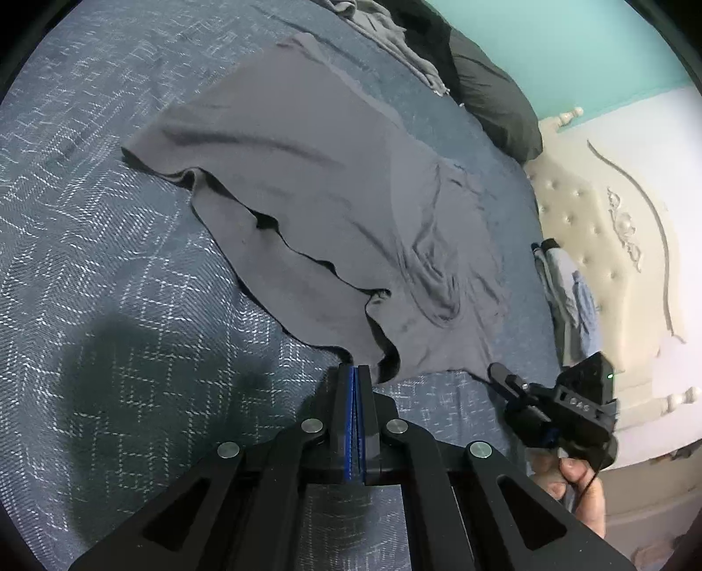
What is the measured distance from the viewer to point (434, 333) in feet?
0.622

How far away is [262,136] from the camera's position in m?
0.128

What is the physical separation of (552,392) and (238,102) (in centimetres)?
32.2

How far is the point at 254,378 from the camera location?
10.1 centimetres

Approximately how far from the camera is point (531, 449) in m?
0.226

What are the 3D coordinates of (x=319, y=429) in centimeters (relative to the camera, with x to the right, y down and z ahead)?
(-1.0, 4.0, 7.7)

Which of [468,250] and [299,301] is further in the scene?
[468,250]

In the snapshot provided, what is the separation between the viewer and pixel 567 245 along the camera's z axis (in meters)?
0.827

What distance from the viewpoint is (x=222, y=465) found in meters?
0.057

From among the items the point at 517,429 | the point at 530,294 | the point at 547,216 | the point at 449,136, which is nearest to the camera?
the point at 517,429

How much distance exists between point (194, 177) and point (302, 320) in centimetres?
8.3

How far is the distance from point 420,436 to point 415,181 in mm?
223

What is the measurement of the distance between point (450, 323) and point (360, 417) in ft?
0.477

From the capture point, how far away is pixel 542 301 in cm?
54.2

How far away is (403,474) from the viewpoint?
0.063m

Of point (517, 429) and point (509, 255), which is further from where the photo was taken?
point (509, 255)

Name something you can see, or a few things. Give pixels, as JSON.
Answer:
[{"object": "bed", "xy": [109, 272]}]

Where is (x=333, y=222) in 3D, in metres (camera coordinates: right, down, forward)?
(-0.011, -0.045, 0.153)
